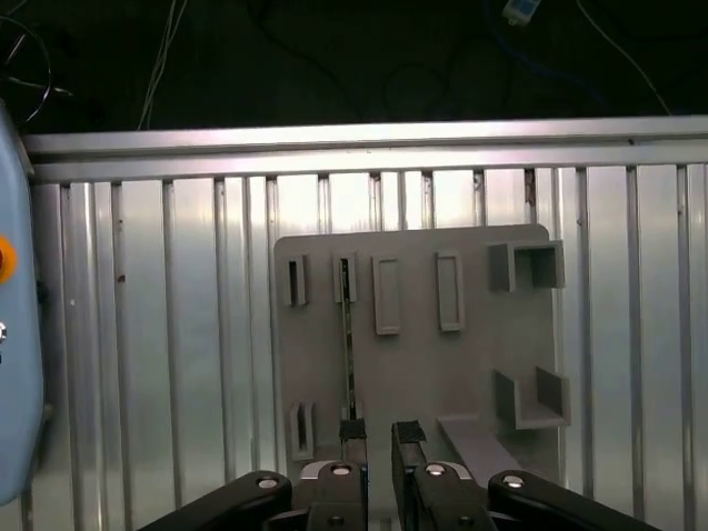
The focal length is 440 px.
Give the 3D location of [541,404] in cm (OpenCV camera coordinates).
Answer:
(13.7, 10.2, 31.8)

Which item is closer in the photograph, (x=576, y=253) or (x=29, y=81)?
(x=576, y=253)

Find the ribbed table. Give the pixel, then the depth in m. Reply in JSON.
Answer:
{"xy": [166, 333], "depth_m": 0.336}

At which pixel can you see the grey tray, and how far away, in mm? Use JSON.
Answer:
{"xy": [465, 378], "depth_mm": 330}

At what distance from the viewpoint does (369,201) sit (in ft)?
1.111

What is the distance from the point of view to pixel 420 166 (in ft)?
1.111

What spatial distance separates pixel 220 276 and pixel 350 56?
987mm

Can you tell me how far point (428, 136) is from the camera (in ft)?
1.106

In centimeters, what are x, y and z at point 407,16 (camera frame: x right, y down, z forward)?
(14.0, -65.3, 115.0)

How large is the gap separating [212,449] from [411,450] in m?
0.255

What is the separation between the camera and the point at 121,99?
1.147 m

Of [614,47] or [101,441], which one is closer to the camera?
[101,441]

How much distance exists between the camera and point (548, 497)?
0.334 feet

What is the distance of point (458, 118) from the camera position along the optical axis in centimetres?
115.0

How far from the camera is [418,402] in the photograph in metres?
0.329

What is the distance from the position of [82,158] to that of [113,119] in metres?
0.954

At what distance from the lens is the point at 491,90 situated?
115.3 cm

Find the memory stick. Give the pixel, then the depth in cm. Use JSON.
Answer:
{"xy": [348, 344], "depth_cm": 32.7}

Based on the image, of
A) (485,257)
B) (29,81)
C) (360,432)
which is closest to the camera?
(360,432)

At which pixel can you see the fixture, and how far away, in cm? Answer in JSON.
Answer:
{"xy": [442, 378], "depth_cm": 33.0}

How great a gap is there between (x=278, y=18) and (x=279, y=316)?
1080mm
